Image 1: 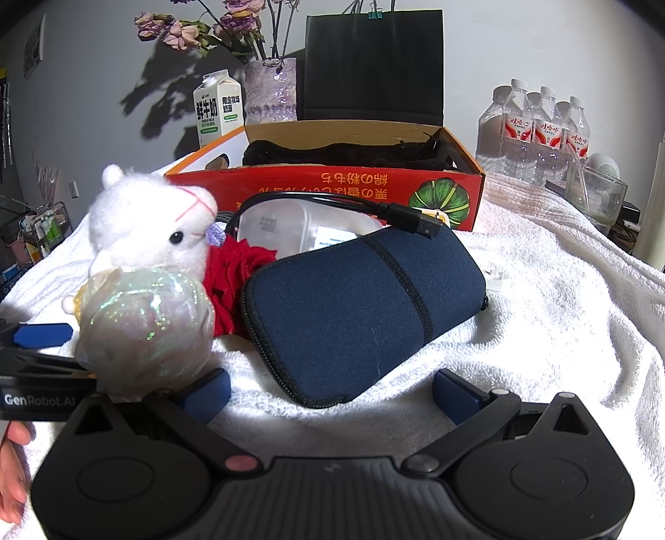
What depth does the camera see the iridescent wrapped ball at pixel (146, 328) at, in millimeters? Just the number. 83
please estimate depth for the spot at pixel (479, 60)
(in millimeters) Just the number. 399
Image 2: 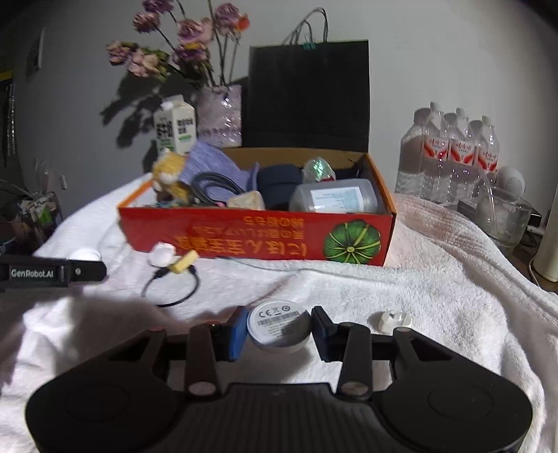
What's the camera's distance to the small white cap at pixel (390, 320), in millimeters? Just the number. 192
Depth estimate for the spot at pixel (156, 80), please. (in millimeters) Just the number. 614
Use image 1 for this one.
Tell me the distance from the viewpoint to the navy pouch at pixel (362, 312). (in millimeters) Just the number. 130
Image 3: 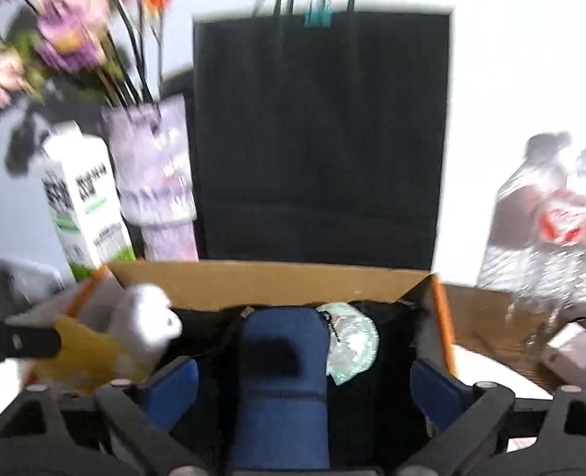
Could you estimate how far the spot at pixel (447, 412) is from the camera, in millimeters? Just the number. 97
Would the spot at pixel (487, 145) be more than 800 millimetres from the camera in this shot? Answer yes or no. no
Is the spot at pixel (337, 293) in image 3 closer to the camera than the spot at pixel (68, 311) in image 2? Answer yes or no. no
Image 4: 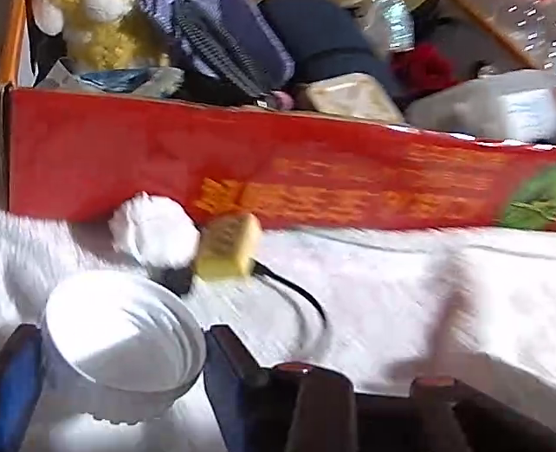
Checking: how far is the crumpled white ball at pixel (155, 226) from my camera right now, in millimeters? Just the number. 264
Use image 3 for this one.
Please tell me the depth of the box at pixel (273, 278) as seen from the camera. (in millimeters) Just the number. 335
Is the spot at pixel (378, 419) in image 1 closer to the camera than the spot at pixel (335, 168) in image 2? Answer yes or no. yes
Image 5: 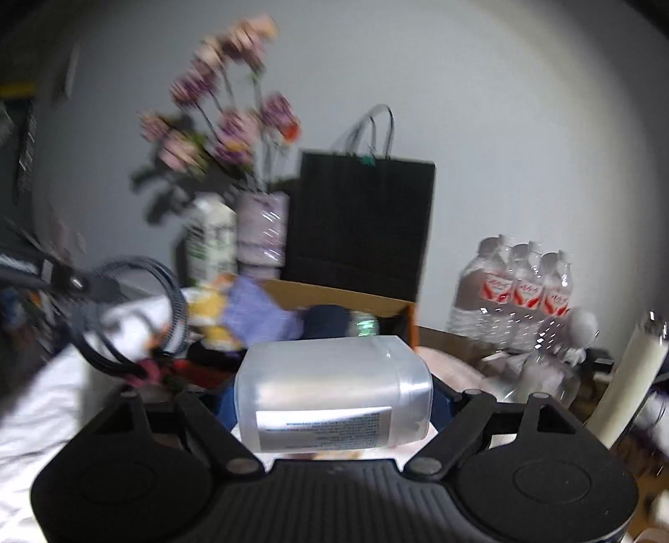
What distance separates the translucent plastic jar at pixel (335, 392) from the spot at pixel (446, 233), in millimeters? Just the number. 525
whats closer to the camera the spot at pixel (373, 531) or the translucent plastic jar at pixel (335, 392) spot at pixel (373, 531)
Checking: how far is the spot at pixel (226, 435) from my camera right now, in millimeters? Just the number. 67
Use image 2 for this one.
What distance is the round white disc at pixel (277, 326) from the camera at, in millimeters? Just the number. 124
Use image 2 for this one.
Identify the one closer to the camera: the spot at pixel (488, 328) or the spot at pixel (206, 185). spot at pixel (488, 328)
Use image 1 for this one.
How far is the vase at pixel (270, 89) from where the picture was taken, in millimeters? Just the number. 466
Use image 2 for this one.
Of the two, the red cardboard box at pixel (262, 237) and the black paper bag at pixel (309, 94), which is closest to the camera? red cardboard box
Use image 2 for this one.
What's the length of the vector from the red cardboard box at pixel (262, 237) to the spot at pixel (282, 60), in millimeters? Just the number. 389
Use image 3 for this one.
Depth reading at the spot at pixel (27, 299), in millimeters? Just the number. 944
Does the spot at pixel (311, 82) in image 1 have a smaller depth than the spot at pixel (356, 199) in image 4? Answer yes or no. no
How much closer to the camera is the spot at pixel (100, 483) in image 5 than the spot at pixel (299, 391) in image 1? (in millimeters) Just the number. 78
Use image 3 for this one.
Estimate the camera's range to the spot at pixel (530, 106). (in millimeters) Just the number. 342
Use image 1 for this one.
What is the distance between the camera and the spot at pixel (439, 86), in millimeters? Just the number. 380
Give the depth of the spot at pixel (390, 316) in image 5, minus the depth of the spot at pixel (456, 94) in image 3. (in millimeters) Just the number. 111
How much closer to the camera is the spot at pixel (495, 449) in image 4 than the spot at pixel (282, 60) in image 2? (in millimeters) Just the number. 321
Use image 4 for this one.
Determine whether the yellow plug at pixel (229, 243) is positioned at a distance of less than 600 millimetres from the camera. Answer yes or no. yes
